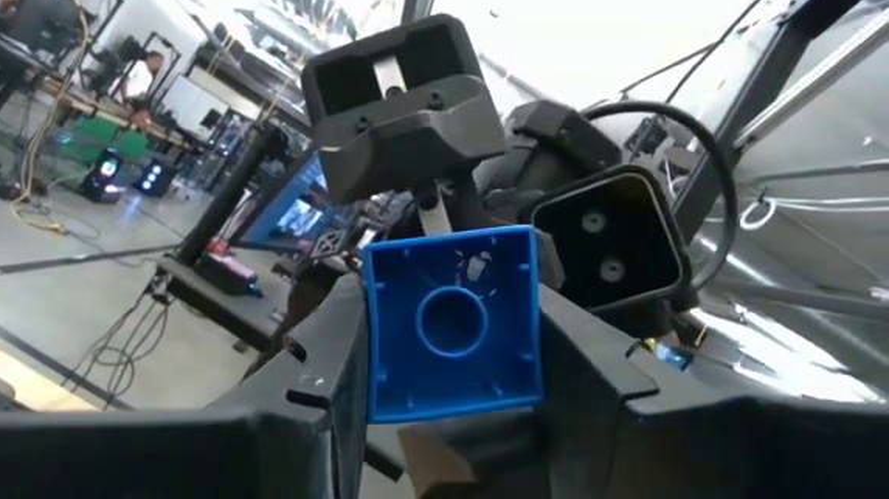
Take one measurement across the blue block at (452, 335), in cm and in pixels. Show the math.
Physical span ≈ 3.4 cm
Edge pixels: (447, 235), (457, 414)
Span in the image = √((457 − 447)² + (414 − 235)²) = 179 px
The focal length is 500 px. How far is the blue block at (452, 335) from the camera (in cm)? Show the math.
Depth = focal length × physical span / span in the image = 500 × 3.4 / 179 = 9.5 cm
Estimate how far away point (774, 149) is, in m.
3.127
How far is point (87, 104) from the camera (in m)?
4.169
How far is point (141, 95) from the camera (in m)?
4.552
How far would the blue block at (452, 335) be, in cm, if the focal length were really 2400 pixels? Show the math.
Depth = focal length × physical span / span in the image = 2400 × 3.4 / 179 = 45.6 cm
